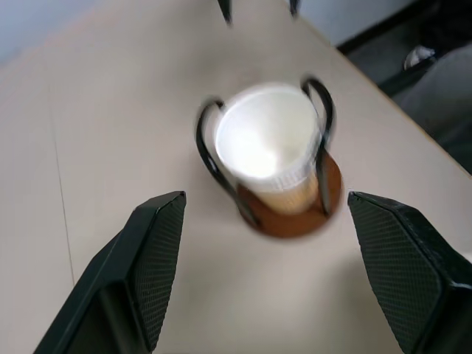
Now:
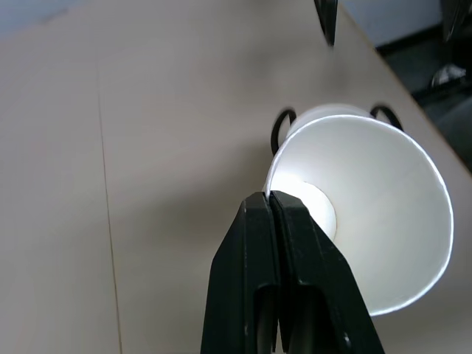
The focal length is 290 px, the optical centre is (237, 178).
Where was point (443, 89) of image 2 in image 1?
[415, 71]
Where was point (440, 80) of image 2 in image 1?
[411, 62]
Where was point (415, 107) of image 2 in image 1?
[370, 85]
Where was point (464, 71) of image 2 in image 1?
[432, 50]
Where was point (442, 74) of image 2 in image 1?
[413, 57]
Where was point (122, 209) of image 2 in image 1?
[83, 244]
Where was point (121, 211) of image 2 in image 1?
[82, 247]
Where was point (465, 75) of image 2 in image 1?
[435, 54]
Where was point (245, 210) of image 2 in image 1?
on the gripper
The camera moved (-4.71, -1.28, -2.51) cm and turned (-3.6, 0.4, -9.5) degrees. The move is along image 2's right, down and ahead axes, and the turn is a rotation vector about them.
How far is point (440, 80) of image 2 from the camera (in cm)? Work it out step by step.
In image 1: (411, 62)
Lens distortion: small
Without the rotation = (411, 62) rotated by (3.6, -0.4, 9.5) degrees = (431, 72)
Disparity in x = 431 − 440 = -9 px, too small to triangulate
Estimated depth ≈ 97.0 cm
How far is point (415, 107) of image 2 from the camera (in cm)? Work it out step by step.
In image 1: (370, 85)
Lens distortion: small
Without the rotation = (370, 85) rotated by (3.6, -0.4, 9.5) degrees = (385, 89)
Disparity in x = 385 − 415 = -30 px
Pixels from centre = 385 − 237 = 148 px
Depth = (focal length × move right − pixels from centre × move ahead) ÷ disparity = (290 × (-4.71) − 148 × (-2.51)) ÷ (-30) = (-1365.9 − (-371.48)) ÷ (-30) = -994.42 ÷ (-30) = 33.1 cm
